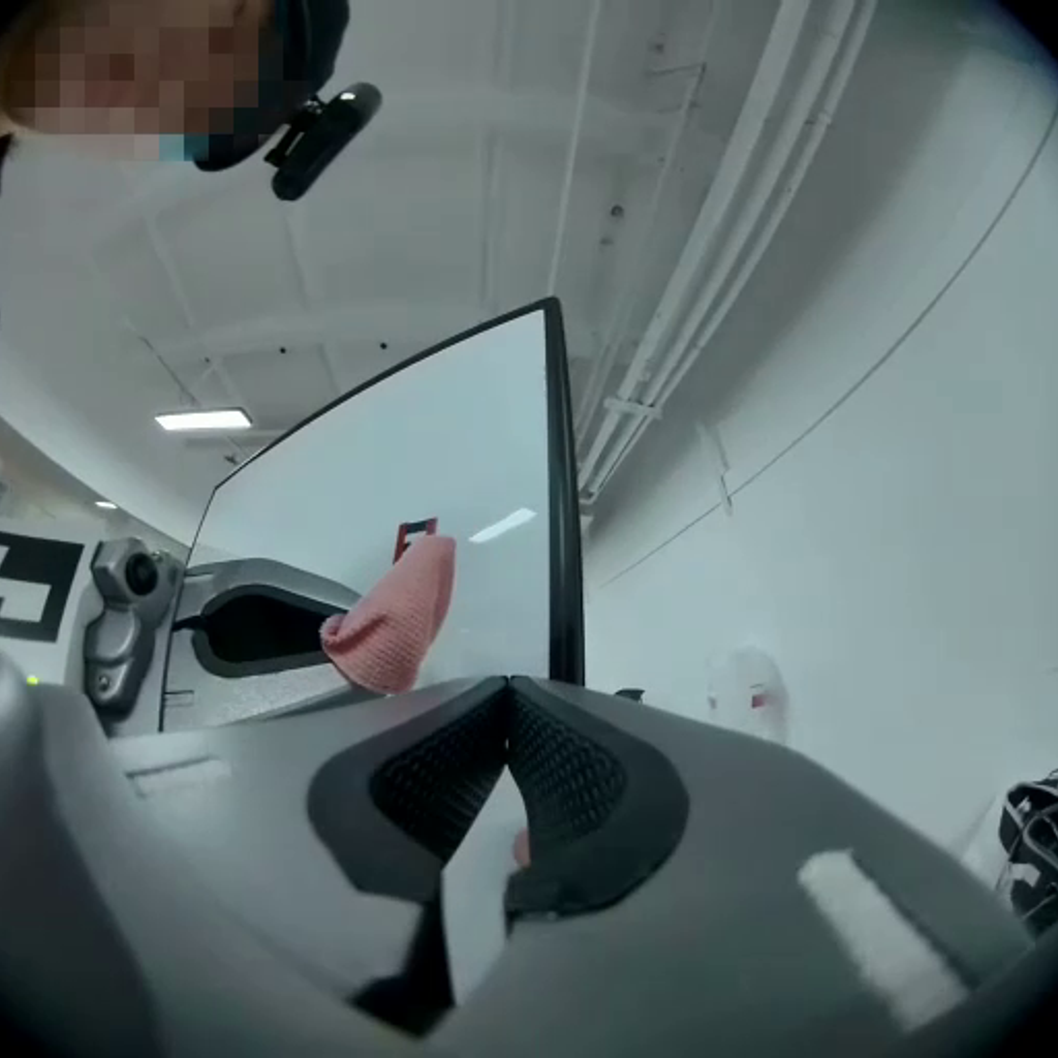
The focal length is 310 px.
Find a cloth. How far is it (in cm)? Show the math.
Location: (395, 612)
Edge pixels: (344, 677), (456, 573)
Size in the image = √((456 - 344)² + (677 - 573)²) = 153 px
Actual size ≈ 7.0 cm
Depth = focal length × actual size / size in the image = 310 × 7.0 / 153 = 14.2 cm
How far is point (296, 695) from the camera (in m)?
0.104
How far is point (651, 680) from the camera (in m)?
2.026
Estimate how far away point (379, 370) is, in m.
2.717
